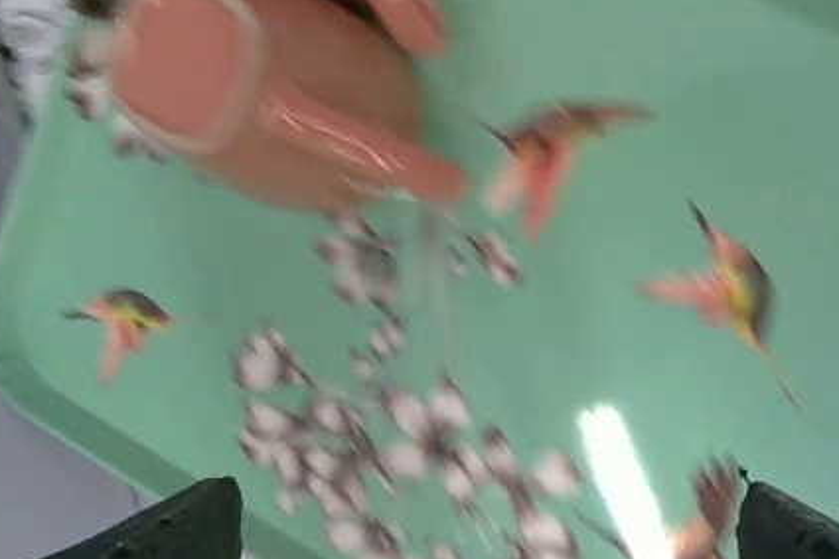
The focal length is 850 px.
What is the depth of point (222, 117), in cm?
25.5
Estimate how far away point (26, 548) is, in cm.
38.6
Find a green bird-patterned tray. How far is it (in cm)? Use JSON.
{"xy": [832, 265], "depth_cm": 31.5}
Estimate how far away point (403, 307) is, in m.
0.356
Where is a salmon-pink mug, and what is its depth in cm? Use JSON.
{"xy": [255, 78], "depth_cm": 25.4}
